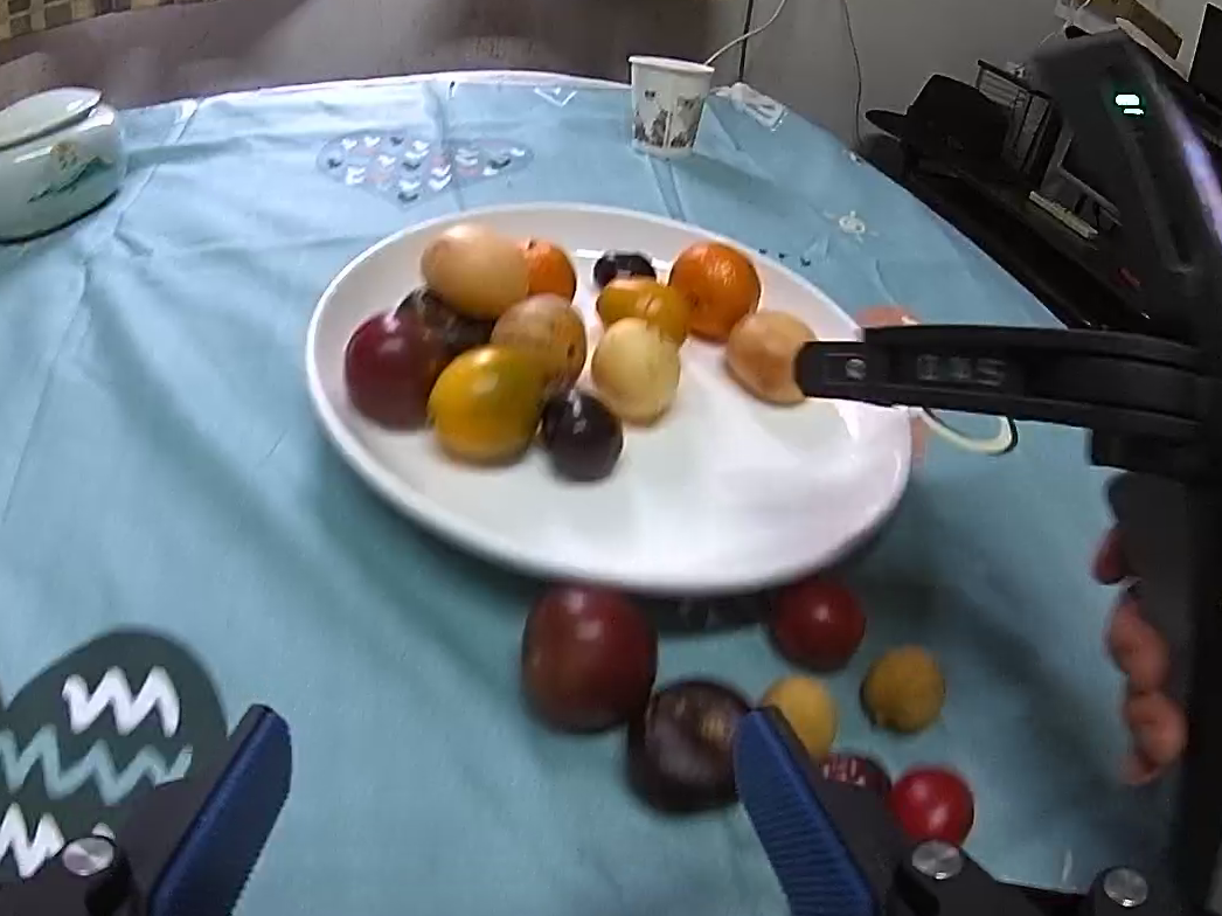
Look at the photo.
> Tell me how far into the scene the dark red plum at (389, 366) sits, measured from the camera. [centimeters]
25.5
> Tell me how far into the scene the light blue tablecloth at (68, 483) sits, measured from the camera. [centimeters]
25.4
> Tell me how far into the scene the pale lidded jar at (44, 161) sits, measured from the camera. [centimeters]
37.0
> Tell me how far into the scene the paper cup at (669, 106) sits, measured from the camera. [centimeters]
51.1
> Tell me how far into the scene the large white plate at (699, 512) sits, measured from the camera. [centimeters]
26.4
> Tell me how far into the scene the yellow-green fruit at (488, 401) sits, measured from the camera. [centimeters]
24.9
